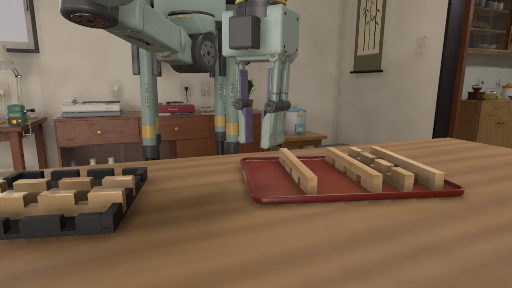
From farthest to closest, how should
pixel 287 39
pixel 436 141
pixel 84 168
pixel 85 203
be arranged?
pixel 436 141
pixel 84 168
pixel 287 39
pixel 85 203

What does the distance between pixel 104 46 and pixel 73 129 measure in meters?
0.714

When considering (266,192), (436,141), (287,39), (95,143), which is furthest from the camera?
(95,143)

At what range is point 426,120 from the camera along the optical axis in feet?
6.885

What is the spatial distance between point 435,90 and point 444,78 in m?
0.090

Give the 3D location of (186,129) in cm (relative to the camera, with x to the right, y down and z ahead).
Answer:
(-47.2, -9.9, 209.2)

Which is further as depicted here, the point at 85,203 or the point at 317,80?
the point at 317,80

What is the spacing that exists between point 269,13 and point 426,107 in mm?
2091

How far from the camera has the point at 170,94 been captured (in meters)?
2.437

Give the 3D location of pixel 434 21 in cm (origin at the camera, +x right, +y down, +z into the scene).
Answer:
(115.8, -79.5, 199.8)

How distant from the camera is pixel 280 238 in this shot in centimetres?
27.9

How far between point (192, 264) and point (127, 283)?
0.047 metres

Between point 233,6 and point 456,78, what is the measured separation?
1.708 meters

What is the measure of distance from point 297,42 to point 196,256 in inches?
10.71

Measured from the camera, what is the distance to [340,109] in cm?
297.7

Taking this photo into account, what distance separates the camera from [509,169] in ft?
1.690

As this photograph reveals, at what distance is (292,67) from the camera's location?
9.098ft

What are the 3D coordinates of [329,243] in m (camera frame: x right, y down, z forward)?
(0.065, 0.088, 0.271)

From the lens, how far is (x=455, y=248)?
0.868ft

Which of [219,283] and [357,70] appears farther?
[357,70]

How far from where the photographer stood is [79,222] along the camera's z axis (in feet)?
0.918

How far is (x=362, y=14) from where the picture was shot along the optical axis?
2.607 meters

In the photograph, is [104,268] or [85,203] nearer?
[104,268]
